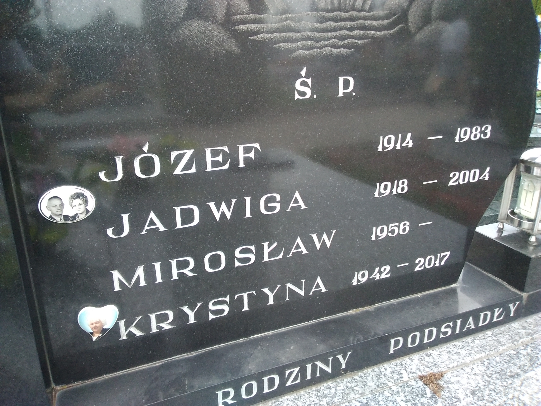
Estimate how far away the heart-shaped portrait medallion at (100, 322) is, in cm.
108.4
